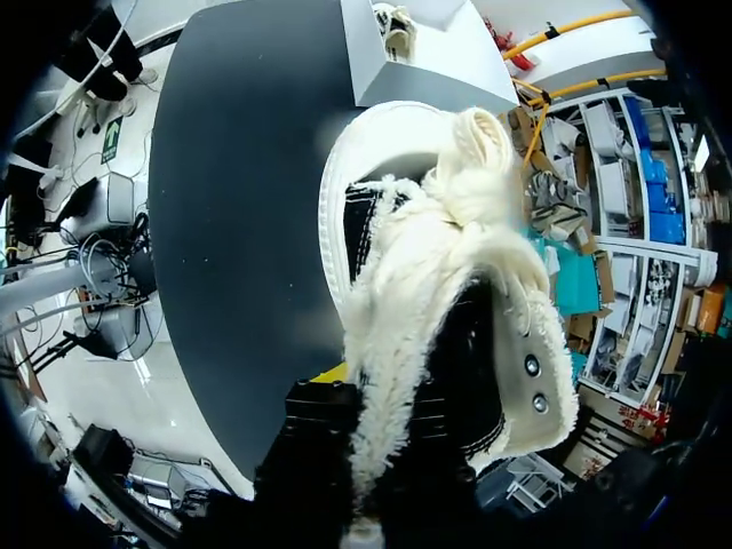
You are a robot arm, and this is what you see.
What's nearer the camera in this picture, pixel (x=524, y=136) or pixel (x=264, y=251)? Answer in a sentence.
Comparing pixel (x=524, y=136) and pixel (x=264, y=251), the smaller distance from the camera belongs to pixel (x=264, y=251).
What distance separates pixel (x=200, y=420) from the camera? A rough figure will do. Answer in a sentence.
The distance from the camera to pixel (x=200, y=420) is 37cm.
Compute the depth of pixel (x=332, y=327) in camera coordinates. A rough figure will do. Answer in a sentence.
In camera coordinates, pixel (x=332, y=327) has a depth of 40cm.
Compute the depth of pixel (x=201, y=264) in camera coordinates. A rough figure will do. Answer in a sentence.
The image puts pixel (x=201, y=264) at a depth of 31cm.
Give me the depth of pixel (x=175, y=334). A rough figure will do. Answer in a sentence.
Pixel (x=175, y=334) is at a depth of 30cm.
